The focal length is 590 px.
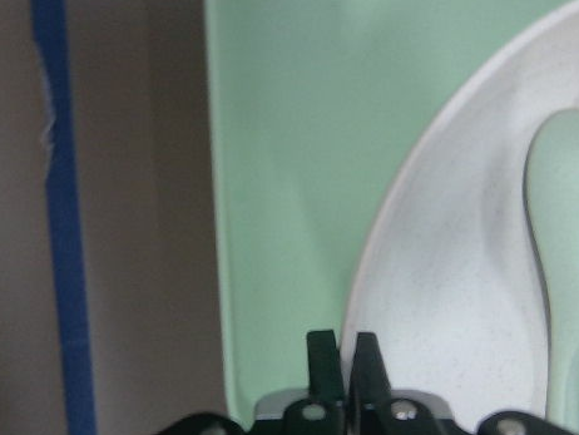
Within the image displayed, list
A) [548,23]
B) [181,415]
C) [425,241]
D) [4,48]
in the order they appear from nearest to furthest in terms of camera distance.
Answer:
[548,23] → [425,241] → [4,48] → [181,415]

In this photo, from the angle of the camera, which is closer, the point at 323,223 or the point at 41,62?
the point at 41,62

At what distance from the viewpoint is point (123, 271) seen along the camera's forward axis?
21.1 centimetres

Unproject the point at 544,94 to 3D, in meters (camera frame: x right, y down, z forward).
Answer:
(0.070, -0.034, 0.161)

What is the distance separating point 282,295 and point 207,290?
30 millimetres

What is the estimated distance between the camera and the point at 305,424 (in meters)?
0.108

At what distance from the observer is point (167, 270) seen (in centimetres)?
21.7

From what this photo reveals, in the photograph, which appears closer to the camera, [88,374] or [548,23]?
[548,23]

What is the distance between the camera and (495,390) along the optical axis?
0.611 ft

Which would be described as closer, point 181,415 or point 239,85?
point 239,85

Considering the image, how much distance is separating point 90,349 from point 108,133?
78 millimetres

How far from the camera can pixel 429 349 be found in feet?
0.569

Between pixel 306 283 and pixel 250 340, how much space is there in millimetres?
32

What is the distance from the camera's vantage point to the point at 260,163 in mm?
218

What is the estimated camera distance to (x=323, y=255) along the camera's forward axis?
234 mm

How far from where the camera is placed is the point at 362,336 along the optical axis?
0.490 ft

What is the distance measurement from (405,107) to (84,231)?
129mm

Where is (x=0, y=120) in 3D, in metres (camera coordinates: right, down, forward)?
(-0.091, -0.030, 0.187)

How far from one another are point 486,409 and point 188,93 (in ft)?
0.479

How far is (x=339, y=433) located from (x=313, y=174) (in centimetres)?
13.2

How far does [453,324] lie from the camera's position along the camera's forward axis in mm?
175

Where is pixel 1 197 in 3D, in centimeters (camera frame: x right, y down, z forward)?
(-9.3, -0.6, 19.2)

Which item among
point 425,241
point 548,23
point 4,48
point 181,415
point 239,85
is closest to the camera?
point 548,23
